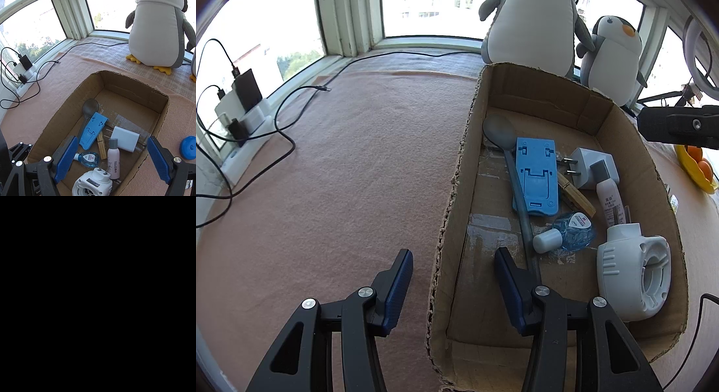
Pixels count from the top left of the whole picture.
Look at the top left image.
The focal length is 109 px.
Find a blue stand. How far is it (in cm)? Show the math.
Pixel: (92, 130)
Endpoints: (81, 146), (102, 115)
Size in the image = √((102 − 81)² + (146 − 115)²) = 37 px
True size ≈ 7.6 cm
Depth = focal length × true size ÷ size in the image = 109 × 7.6 ÷ 37 = 22.4 cm
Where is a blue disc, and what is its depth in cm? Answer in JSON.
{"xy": [190, 147], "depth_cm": 16.4}
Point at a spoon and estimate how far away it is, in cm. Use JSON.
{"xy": [90, 106], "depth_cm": 23.7}
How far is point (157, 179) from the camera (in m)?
0.159
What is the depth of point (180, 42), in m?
0.204
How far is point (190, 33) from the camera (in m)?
0.171
